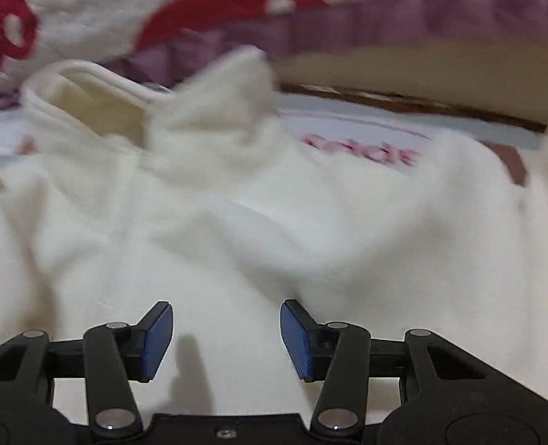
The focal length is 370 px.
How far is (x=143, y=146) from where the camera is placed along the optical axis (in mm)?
275

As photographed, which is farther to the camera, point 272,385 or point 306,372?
point 272,385

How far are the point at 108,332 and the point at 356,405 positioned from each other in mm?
64

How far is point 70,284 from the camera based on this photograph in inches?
7.95

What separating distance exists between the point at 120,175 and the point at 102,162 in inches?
0.68

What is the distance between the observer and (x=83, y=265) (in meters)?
0.211

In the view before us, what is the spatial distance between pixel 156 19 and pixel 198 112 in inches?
6.30

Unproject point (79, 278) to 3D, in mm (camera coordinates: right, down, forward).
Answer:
(-116, 34, 205)

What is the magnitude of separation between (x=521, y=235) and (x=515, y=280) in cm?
3.3

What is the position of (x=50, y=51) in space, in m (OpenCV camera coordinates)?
(-0.247, -0.198, 0.343)

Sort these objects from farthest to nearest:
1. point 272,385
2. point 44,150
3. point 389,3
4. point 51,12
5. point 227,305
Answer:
point 51,12
point 389,3
point 44,150
point 227,305
point 272,385

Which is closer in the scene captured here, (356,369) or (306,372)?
(356,369)

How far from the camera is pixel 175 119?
23.7cm

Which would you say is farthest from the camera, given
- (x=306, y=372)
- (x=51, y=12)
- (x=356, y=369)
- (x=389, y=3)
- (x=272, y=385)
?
(x=51, y=12)

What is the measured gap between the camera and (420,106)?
336mm

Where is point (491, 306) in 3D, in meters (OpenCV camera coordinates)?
(0.110, 0.041, 0.164)

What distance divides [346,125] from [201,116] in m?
0.137

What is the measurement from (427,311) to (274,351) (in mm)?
76

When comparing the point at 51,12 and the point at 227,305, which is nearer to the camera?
the point at 227,305

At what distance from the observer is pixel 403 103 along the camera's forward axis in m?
0.337

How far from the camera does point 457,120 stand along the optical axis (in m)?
0.324

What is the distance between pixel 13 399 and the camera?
0.167ft

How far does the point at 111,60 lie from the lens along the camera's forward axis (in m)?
0.354
